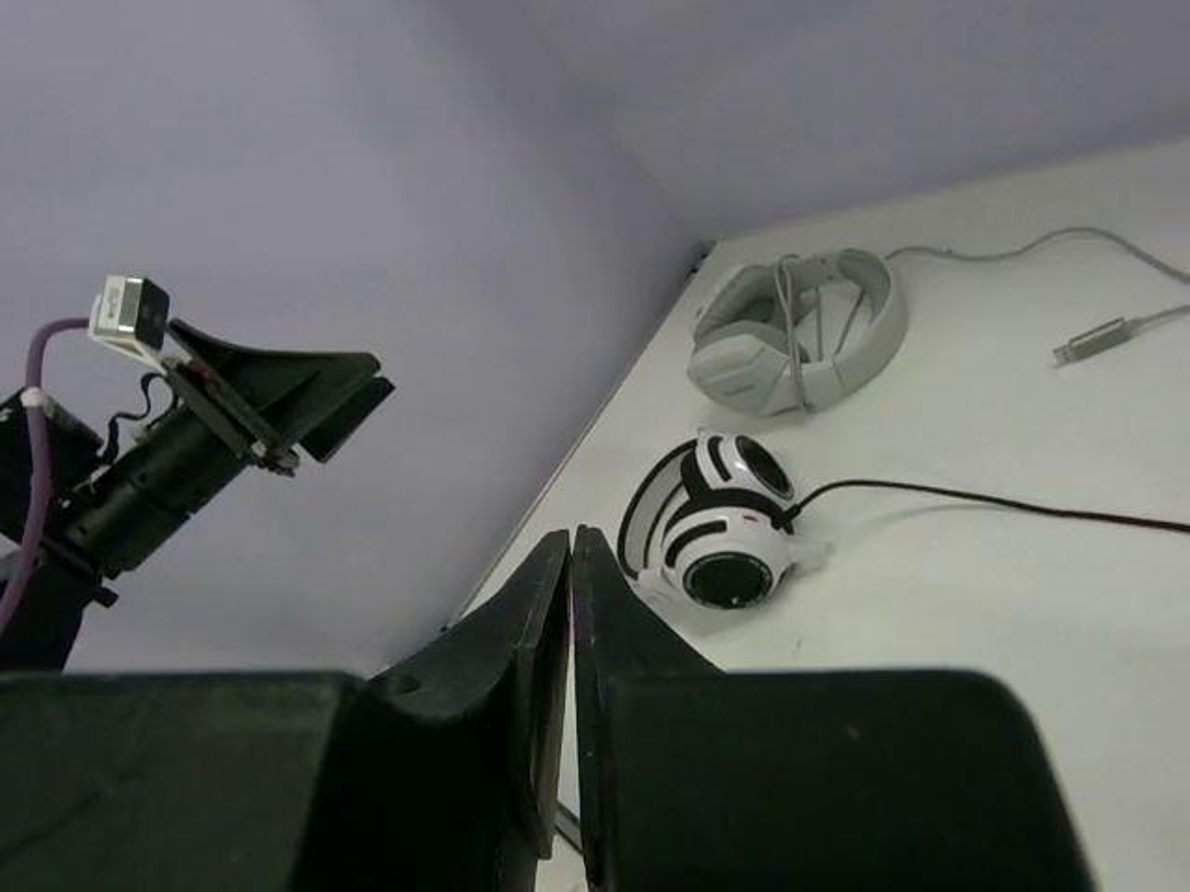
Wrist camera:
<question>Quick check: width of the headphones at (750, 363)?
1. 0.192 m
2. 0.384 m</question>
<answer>1</answer>
